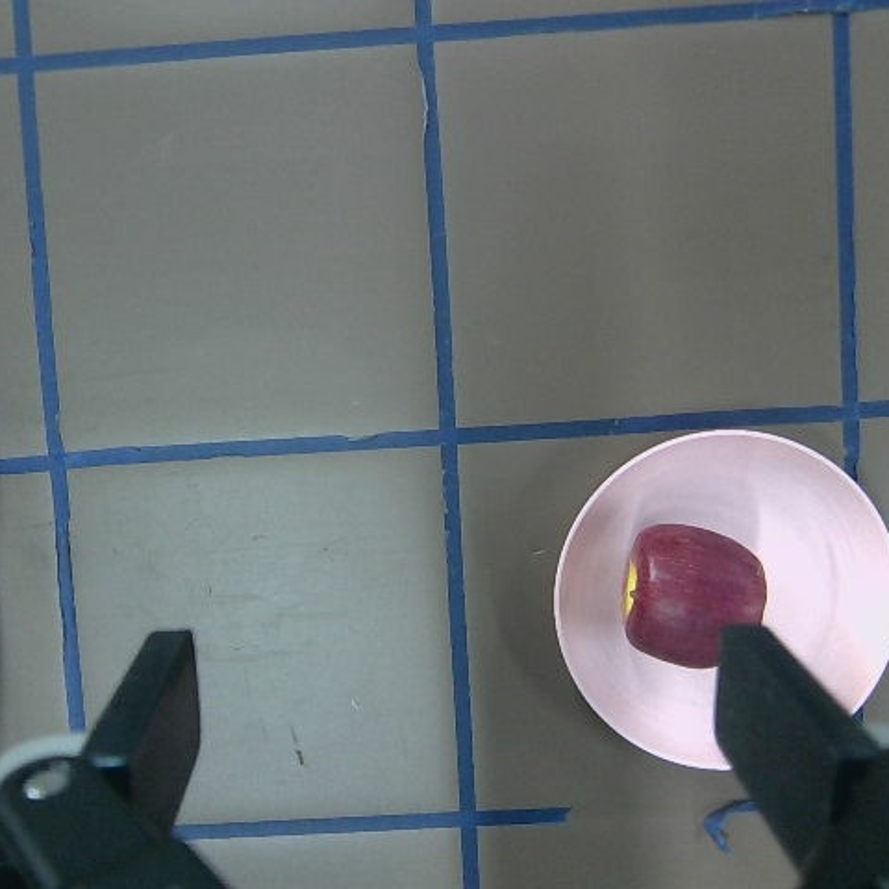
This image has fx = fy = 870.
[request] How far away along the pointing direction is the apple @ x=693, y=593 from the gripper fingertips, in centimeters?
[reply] 27.8 cm.
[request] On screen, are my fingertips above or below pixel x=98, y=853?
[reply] Above.
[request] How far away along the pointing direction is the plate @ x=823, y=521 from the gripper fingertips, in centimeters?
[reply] 34.9 cm.
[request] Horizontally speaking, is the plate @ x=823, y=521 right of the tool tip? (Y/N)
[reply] Y.
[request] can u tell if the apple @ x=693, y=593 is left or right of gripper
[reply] Right.
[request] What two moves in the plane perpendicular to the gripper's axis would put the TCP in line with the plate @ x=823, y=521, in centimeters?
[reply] Right: 23.5 cm / down: 8.1 cm.
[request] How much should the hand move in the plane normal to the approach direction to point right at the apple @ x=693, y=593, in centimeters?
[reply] Right: 13.8 cm / down: 9.9 cm.
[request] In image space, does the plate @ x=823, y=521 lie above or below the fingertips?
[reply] Above.
